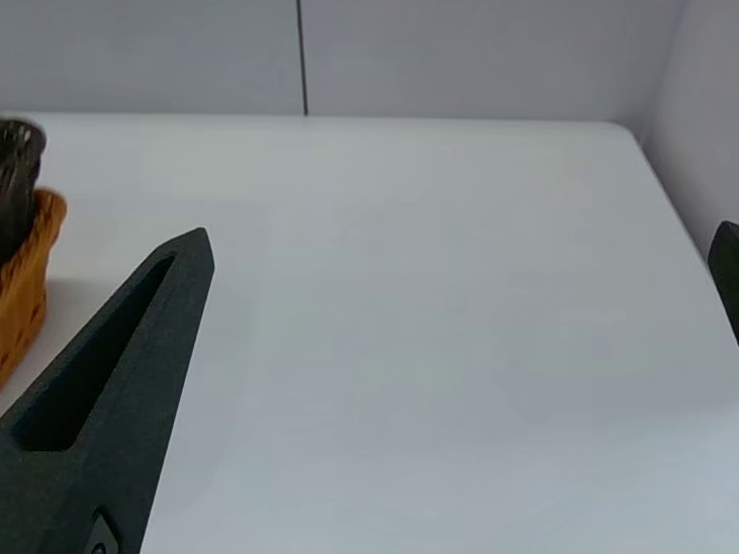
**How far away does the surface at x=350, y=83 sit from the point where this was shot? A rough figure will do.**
699 millimetres

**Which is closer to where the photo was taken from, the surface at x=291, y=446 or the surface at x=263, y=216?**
the surface at x=291, y=446

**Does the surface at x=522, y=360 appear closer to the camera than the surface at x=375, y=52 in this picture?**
yes

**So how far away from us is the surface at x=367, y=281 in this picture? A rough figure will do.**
516 millimetres

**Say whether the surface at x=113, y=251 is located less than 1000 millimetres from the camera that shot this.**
yes

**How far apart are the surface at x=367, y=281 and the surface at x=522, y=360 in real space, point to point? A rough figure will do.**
137 millimetres

